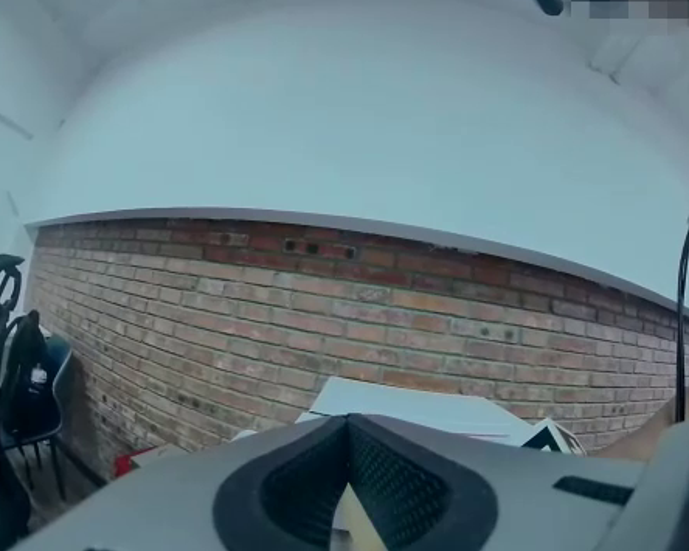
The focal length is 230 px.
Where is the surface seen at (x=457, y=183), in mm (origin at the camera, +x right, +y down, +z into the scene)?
(310, -259, 607)

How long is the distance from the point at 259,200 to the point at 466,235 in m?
0.567

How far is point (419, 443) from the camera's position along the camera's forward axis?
7.0cm

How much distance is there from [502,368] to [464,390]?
0.464ft

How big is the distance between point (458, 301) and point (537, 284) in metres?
0.306

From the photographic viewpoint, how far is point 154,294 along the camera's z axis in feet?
2.529

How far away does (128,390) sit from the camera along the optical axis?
0.691m

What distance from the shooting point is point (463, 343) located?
0.647m

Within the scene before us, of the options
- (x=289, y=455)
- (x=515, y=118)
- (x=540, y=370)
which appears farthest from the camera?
(x=515, y=118)

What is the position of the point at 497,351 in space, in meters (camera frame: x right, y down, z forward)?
(0.478, 0.226, 0.631)

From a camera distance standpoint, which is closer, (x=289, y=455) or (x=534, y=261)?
(x=289, y=455)

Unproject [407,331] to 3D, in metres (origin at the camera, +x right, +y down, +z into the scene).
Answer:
(0.188, 0.164, 0.669)

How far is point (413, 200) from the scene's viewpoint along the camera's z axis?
1.978 ft

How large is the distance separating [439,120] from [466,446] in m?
0.854

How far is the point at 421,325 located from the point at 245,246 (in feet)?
2.067

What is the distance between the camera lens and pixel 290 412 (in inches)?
25.08

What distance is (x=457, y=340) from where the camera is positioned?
0.650 m

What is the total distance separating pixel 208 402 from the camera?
2.169 feet

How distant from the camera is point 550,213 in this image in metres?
0.573

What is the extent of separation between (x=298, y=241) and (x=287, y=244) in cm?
3.8

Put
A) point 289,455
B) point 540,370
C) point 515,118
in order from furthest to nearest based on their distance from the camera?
point 515,118 > point 540,370 > point 289,455

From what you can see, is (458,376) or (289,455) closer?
(289,455)
